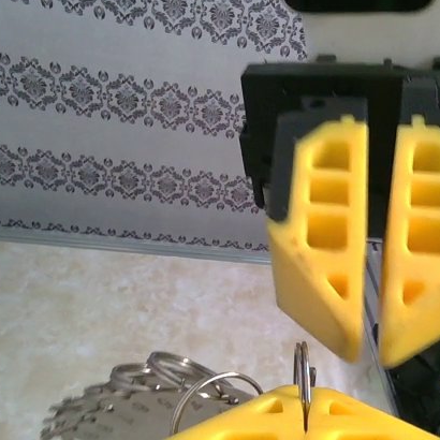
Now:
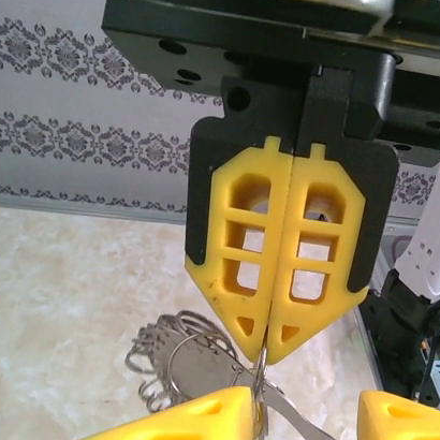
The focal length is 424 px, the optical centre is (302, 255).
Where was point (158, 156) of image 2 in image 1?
[170, 188]
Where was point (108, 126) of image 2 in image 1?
[121, 159]
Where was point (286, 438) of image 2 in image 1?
out of view
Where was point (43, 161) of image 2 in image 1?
[55, 195]
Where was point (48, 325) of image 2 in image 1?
[56, 366]
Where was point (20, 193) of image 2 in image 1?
[31, 226]
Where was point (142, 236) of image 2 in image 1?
[153, 270]
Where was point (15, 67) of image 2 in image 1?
[30, 103]
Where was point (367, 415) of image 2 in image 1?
on the gripper
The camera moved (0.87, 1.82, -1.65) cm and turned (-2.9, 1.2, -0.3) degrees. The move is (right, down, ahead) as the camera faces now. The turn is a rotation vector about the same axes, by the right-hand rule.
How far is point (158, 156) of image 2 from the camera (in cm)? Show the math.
Same point in image 1: (170, 188)
Lens distortion: small
With the camera's turn undone = (170, 188) rotated by (2.9, -1.2, 0.3) degrees = (159, 165)
Disparity in y = 165 - 156 = 9 px, too small to triangulate
Estimated depth ≈ 70.3 cm
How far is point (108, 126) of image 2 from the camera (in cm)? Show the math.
Same point in image 1: (121, 159)
Lens distortion: small
With the camera's turn undone = (121, 159) rotated by (2.9, -1.2, 0.3) degrees = (109, 134)
Disparity in y = 134 - 126 = 8 px, too small to triangulate
Estimated depth ≈ 65.6 cm
